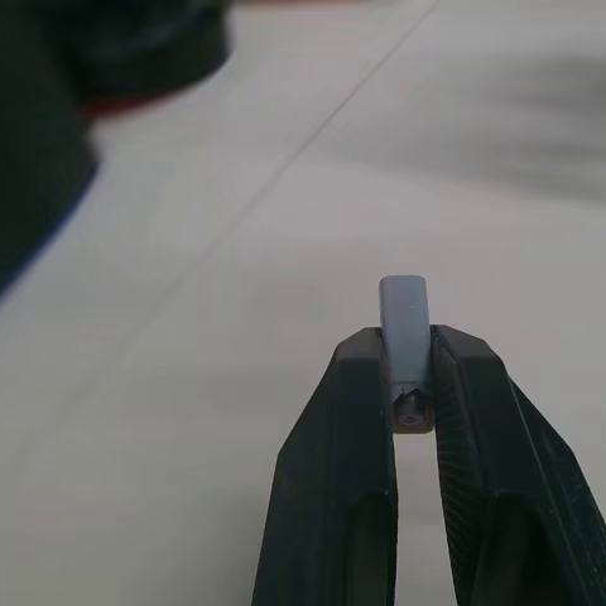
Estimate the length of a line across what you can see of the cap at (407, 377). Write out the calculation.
Actual size ≈ 3.0 cm
Endpoints: (403, 275), (410, 434)
Apparent size = √((410 - 403)² + (434 - 275)²) = 159 px
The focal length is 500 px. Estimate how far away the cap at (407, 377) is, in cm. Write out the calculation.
Depth = focal length · actual size / apparent size = 500 · 3.0 / 159 = 9.4 cm
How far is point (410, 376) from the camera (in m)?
0.09
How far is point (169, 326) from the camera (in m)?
0.21
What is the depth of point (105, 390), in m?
0.19
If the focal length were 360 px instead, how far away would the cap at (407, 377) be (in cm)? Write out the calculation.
Depth = focal length · actual size / apparent size = 360 · 3.0 / 159 = 6.8 cm
